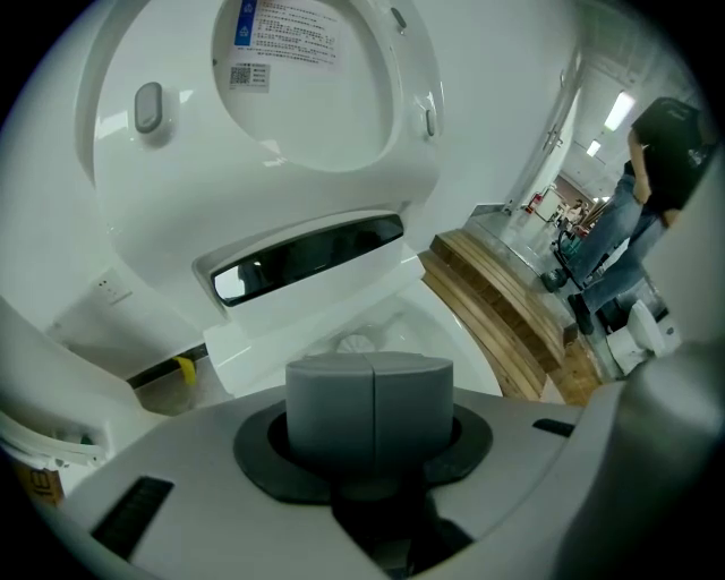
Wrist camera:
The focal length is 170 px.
- pixel x=440, y=341 camera range (mm): 325
- point-to-point distance pixel x=210, y=272–pixel x=298, y=325 (mm): 125
- 3D distance between pixel x=495, y=352 and pixel x=224, y=197 (mm): 963
